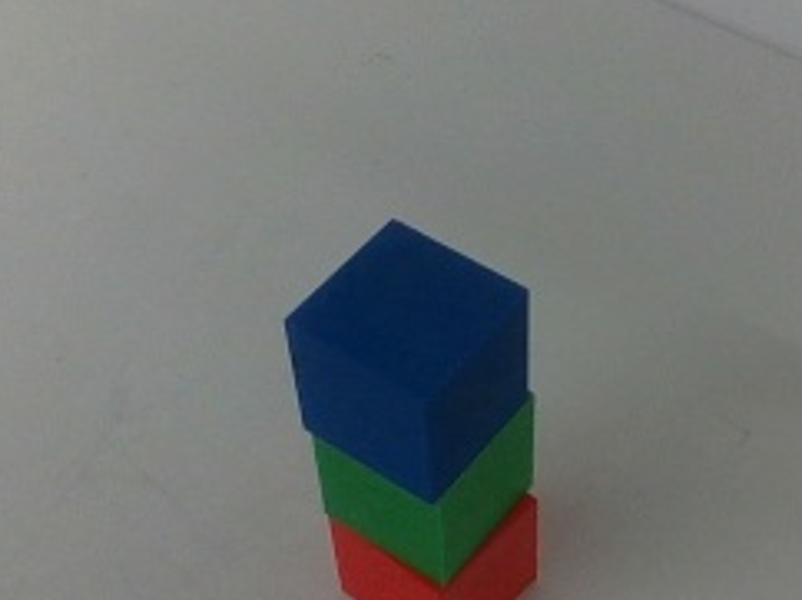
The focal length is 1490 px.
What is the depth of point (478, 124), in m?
0.688
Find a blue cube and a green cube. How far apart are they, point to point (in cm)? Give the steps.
Blue cube: pixel (405, 339), depth ~ 41.6 cm
Green cube: pixel (429, 532), depth ~ 45.4 cm
Gap in the image plane ~ 5.8 cm
Depth gap = 45.4 - 41.6 = 3.8 cm
Total distance = sqrt(gap in the image plane**2 + depth gap**2) = sqrt(5.8**2 + 3.8**2) = 6.9 cm
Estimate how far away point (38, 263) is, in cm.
63.2
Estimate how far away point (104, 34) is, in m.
0.728
